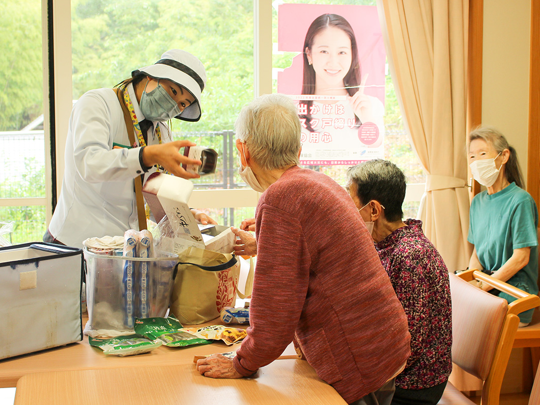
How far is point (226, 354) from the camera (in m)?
1.166
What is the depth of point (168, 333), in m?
1.315
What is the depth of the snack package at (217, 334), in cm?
134.3
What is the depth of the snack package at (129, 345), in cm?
123.6
